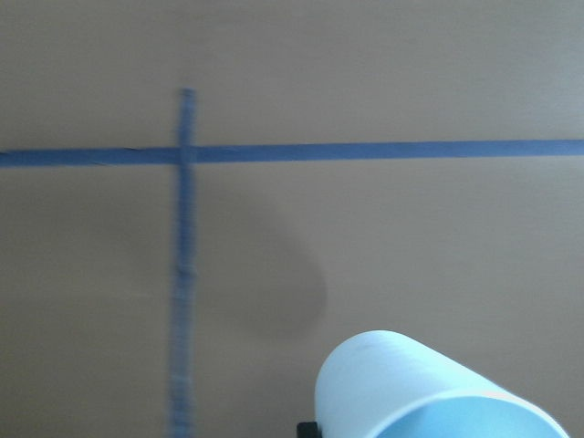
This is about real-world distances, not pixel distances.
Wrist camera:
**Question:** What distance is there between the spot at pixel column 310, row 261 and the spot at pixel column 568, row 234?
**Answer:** around 166 mm

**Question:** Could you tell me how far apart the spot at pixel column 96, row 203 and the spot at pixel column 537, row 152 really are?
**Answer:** around 274 mm

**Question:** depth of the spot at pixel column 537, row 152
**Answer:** around 273 mm

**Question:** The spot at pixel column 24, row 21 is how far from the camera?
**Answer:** around 234 mm

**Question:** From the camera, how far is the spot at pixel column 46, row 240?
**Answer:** around 241 mm

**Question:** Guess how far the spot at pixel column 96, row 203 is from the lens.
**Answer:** around 242 mm

